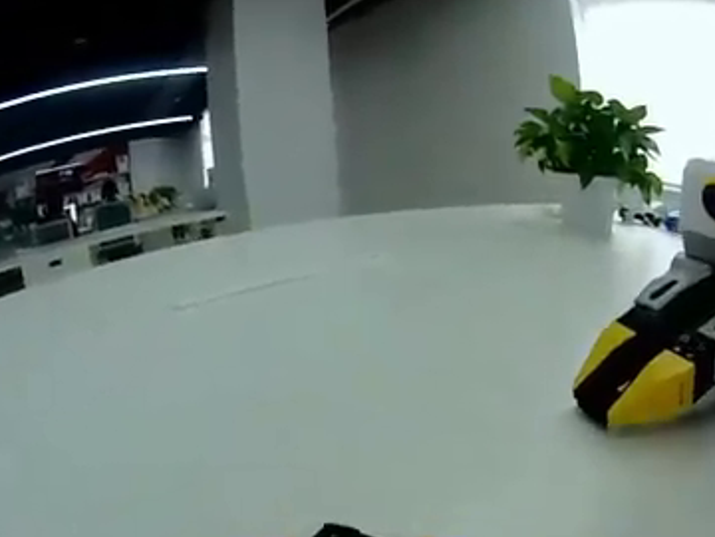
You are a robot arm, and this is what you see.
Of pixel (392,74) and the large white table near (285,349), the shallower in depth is the large white table near (285,349).
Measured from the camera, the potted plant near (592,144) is eighty-one centimetres away.
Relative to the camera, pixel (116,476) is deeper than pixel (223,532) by three centimetres.
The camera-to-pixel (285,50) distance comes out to two hundred seventy centimetres.
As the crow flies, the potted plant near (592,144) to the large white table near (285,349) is eighty-five centimetres.
